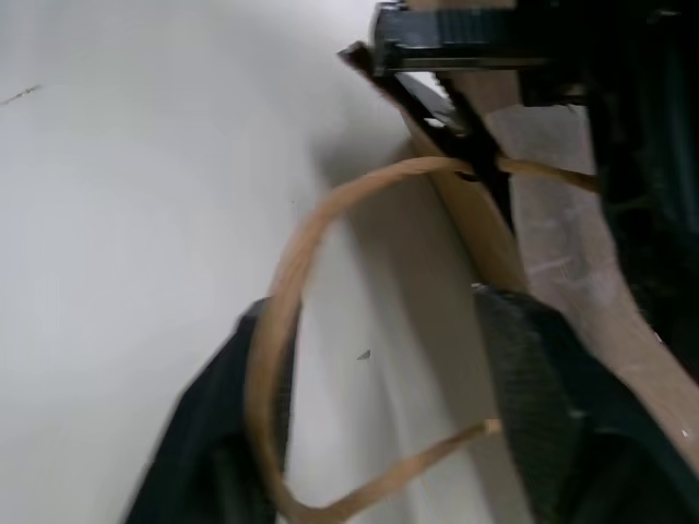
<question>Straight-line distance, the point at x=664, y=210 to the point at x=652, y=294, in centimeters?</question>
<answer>1.7 cm</answer>
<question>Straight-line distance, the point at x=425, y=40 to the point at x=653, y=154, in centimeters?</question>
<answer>5.1 cm</answer>
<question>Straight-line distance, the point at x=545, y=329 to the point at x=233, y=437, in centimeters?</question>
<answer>5.3 cm</answer>
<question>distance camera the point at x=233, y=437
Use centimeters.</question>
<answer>Somewhere near 6.0 cm.</answer>
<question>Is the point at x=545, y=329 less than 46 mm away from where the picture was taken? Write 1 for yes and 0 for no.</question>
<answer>0</answer>
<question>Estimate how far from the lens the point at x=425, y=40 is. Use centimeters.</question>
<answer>9.3 cm.</answer>
